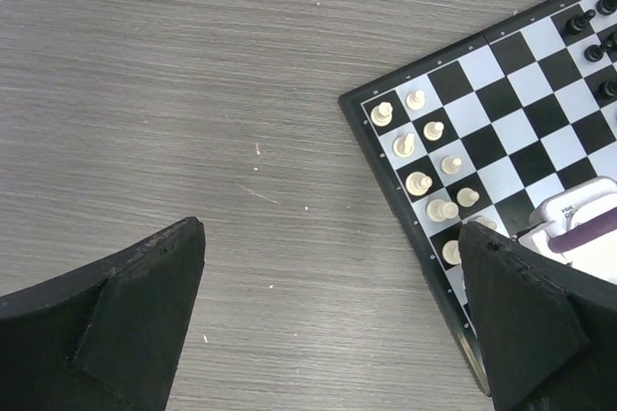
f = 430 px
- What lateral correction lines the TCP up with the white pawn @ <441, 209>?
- Probably 3.5 inches to the right.
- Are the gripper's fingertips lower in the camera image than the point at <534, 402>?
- No.
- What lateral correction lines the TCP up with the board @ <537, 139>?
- Probably 7.0 inches to the right.
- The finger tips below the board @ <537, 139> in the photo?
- Yes.
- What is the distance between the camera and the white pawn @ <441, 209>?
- Looks like 14.0 inches.
